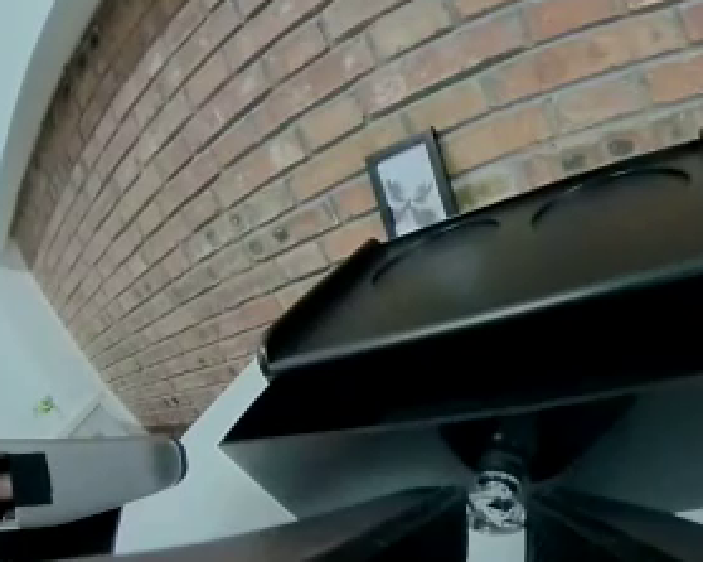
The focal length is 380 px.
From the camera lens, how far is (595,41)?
332 mm

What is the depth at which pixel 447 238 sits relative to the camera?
21.8cm

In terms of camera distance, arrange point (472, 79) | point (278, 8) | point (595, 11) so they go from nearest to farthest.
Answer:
point (595, 11) → point (472, 79) → point (278, 8)

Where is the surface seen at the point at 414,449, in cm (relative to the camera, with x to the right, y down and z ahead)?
(1.8, 5.5, 11.8)

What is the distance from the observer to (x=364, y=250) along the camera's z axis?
10.60 inches

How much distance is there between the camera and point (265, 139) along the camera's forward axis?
2.082 ft

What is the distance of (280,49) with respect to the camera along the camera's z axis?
1.804 feet

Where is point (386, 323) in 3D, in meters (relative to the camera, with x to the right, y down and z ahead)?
(0.014, 0.018, 0.159)

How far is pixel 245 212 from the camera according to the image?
73.0 cm

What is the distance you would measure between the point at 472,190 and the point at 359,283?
0.332m

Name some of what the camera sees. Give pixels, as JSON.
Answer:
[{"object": "small shiny knob", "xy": [495, 497]}]

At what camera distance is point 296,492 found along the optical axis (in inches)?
6.22

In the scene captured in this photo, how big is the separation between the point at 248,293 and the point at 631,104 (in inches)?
29.80

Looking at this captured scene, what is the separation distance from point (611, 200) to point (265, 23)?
0.584 meters

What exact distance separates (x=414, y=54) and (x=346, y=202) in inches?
9.44

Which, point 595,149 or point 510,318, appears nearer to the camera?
point 510,318

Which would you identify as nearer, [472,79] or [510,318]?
[510,318]

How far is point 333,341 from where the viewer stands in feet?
0.567
